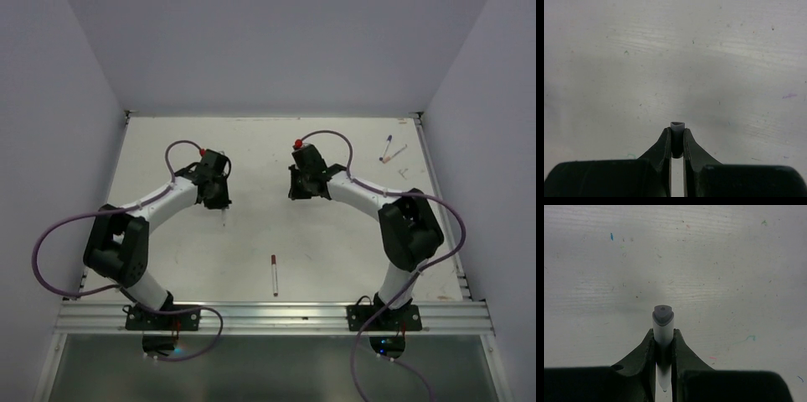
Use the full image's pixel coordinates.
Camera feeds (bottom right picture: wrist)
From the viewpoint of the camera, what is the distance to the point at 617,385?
0.146 feet

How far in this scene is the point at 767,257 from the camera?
19.6cm

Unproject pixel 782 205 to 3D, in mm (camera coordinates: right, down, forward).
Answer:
(114, -104, 178)

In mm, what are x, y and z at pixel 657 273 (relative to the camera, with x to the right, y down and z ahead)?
(-19, -32, 180)

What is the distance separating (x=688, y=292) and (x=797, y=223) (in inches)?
5.71

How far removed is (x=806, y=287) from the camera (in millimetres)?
222

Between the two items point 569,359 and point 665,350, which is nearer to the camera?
point 665,350

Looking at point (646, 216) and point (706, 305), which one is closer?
point (646, 216)

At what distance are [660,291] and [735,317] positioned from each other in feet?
0.340

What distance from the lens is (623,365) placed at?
74 millimetres

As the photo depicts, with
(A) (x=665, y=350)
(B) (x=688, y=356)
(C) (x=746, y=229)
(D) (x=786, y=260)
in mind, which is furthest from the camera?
(D) (x=786, y=260)

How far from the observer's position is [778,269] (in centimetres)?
20.5

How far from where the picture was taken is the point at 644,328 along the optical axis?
200 mm

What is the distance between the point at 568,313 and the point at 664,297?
10.2 cm

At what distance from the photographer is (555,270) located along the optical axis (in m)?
0.161

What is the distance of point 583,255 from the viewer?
0.161 metres

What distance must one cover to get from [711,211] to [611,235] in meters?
0.100
